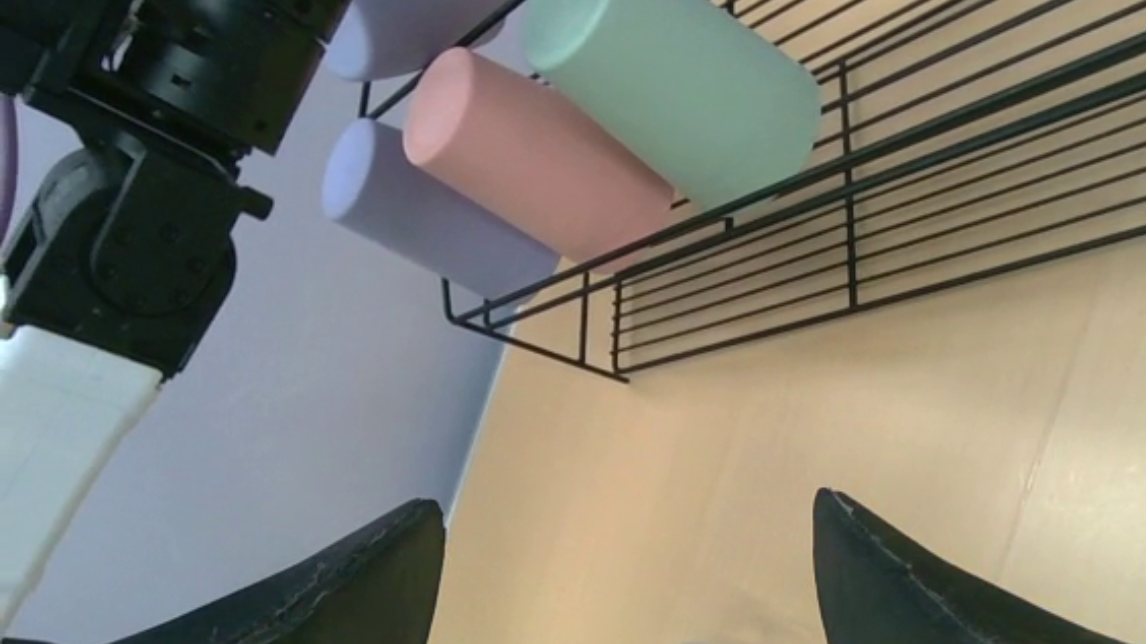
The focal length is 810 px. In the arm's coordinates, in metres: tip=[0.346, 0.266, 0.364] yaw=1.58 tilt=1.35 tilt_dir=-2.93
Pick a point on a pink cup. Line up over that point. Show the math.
Pink cup: pixel (490, 133)
Going straight down, the gripper lands at: (1129, 642)
Offset right in the picture ≈ -0.155 m
Offset up in the picture ≈ 0.225 m
Picture right, in the arm's axes = (cos(yaw), sin(yaw)) = (cos(1.58), sin(1.58)) = (-0.009, 1.000)
Picture up, in the arm's axes = (-sin(yaw), cos(yaw)) = (-1.000, -0.009)
Move = offset right × picture right + offset up × picture up = -0.155 × (-0.009, 1.000) + 0.225 × (-1.000, -0.009) = (-0.224, -0.157) m
New position = tip + move = (0.346, 0.266) + (-0.224, -0.157) = (0.122, 0.109) m
Length of the move = √((-0.224)² + (-0.157)²) = 0.274 m
Lined up already (within 0.02 m)? 0.274 ≥ 0.02, so no
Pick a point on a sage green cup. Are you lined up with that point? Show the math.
Sage green cup: pixel (702, 98)
Going straight down, the gripper lands at: (1129, 642)
Offset right in the picture ≈ -0.062 m
Offset up in the picture ≈ 0.213 m
Picture right, in the arm's axes = (cos(yaw), sin(yaw)) = (cos(1.58), sin(1.58)) = (-0.009, 1.000)
Picture up, in the arm's axes = (-sin(yaw), cos(yaw)) = (-1.000, -0.009)
Move = offset right × picture right + offset up × picture up = -0.062 × (-0.009, 1.000) + 0.213 × (-1.000, -0.009) = (-0.212, -0.064) m
New position = tip + move = (0.346, 0.266) + (-0.212, -0.064) = (0.134, 0.202) m
Length of the move = √((-0.212)² + (-0.064)²) = 0.221 m
Lined up (within 0.02 m)? 0.221 ≥ 0.02, so no
